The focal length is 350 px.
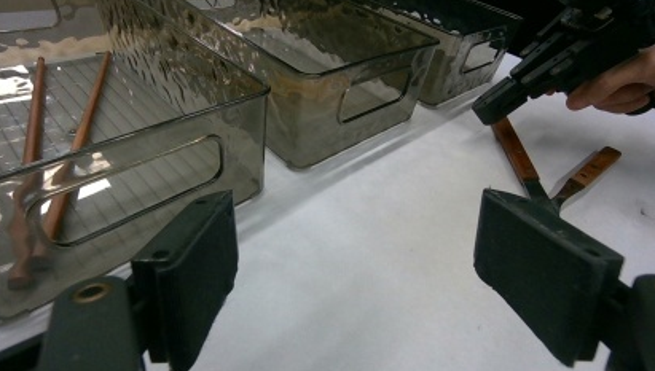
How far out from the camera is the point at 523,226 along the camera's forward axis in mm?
79

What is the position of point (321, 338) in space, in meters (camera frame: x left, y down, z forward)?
(0.003, 0.074, 0.168)

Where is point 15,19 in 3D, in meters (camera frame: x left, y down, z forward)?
(0.263, -0.140, 0.293)

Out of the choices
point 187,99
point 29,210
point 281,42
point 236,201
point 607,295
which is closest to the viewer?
point 607,295

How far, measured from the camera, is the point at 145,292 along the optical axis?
0.07 meters

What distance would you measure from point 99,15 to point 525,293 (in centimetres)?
40.5

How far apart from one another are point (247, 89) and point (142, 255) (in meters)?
0.15

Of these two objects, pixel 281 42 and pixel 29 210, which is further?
pixel 281 42

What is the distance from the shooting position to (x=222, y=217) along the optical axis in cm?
8.9

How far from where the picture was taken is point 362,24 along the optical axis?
34.2 cm

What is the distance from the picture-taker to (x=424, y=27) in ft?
1.07

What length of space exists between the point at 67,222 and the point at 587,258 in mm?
231

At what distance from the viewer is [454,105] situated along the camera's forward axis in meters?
0.38

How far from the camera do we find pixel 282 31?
439 mm

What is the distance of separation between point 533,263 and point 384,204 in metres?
0.17

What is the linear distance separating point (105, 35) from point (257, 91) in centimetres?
25.6

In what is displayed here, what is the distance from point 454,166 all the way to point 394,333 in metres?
0.17

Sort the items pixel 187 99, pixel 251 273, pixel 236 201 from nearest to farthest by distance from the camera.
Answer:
1. pixel 251 273
2. pixel 236 201
3. pixel 187 99

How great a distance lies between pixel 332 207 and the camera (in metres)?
0.23

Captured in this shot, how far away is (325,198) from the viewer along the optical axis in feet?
0.79

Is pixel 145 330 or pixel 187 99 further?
pixel 187 99

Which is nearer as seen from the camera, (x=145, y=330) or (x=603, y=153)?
(x=145, y=330)

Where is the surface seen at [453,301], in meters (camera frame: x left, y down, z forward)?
(-0.071, 0.065, 0.193)
